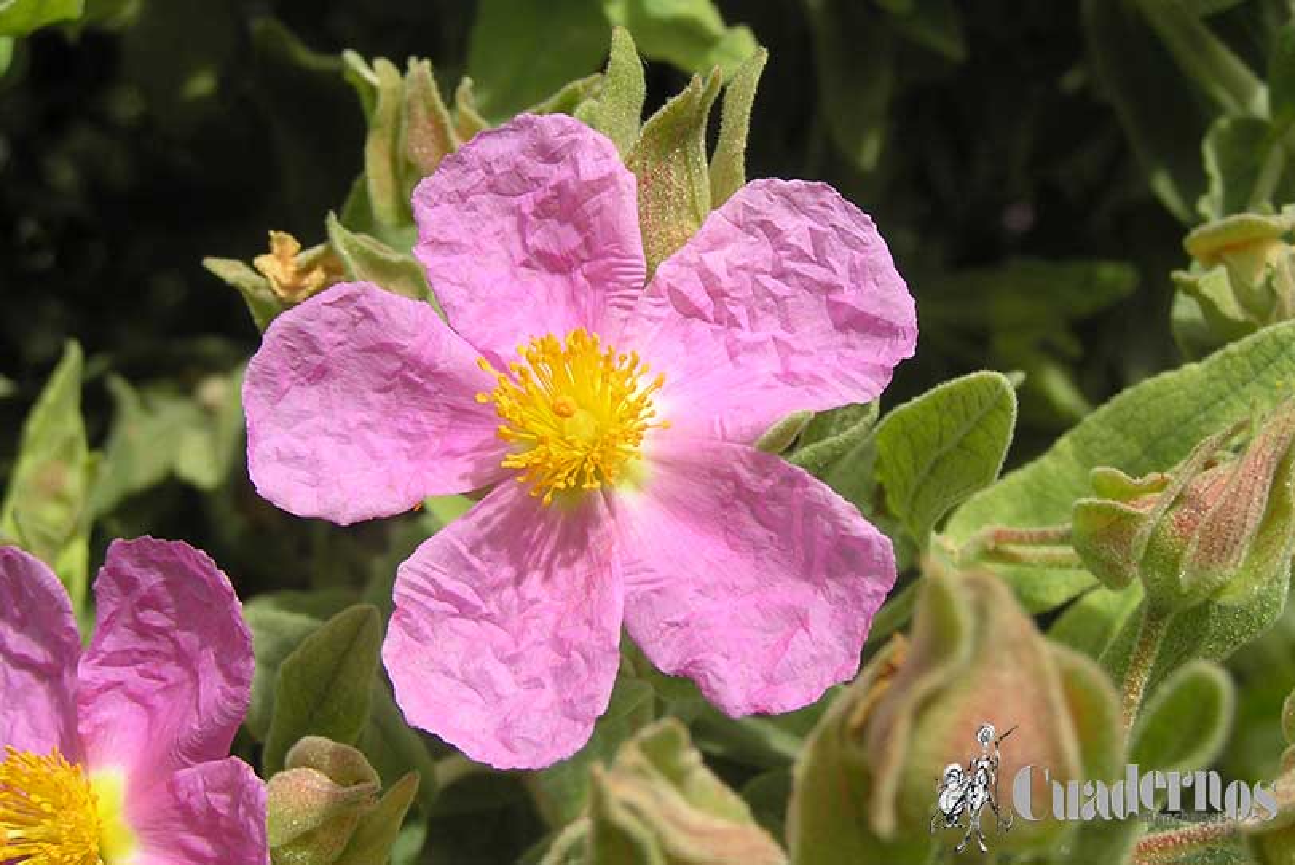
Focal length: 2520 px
The distance from the camera to the pink flower near <594, 441> is 20.0 cm.
The flower center near <573, 412> and the crinkled pink petal near <774, 312> are 1.8 cm apart.
The distance of the green leaf near <673, 171> from the pink flower near <594, 441> is about 2.3 cm.
In camera coordinates, the point at <852, 256> has a depth of 19.0 cm.
The segment joining the point at <110, 599> and the point at <1275, 273> has a length of 9.8 cm.
